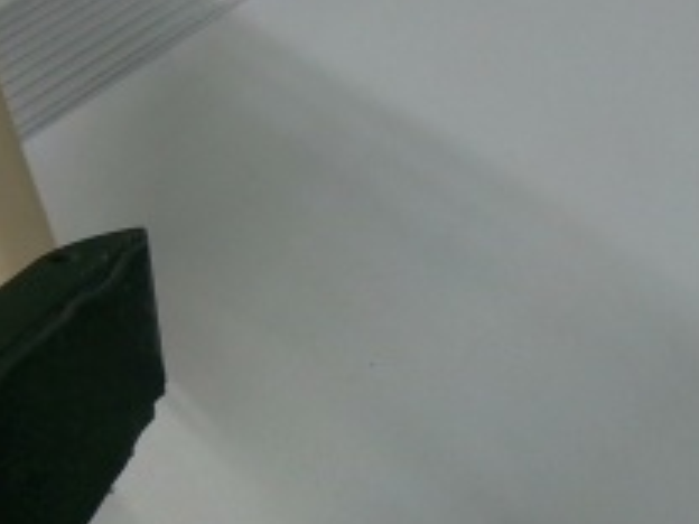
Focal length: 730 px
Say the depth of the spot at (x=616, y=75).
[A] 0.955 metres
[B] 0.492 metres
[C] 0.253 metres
C
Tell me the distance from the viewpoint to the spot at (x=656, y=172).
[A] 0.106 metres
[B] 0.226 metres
B
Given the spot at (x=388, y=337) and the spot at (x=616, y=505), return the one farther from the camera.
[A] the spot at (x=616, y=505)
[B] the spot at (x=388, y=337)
B
